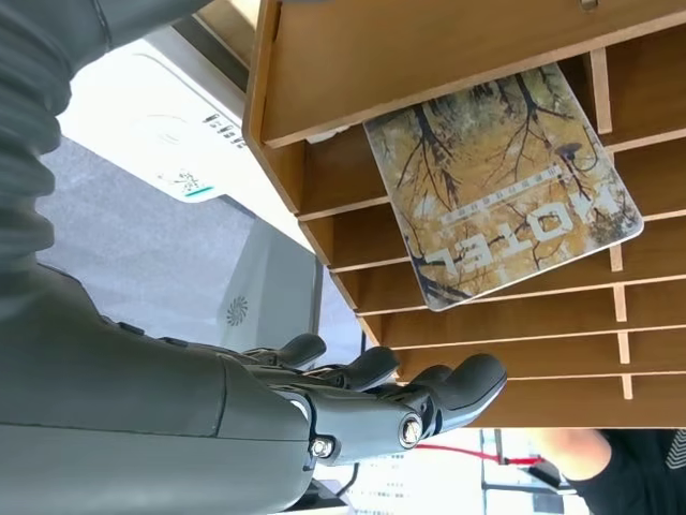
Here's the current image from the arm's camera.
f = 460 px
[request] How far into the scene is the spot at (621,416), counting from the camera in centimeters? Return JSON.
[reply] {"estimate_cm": 19}
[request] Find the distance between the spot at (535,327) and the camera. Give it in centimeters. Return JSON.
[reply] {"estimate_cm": 18}
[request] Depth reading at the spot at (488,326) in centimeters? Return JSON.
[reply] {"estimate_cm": 19}
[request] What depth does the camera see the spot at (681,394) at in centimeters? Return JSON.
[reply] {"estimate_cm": 18}
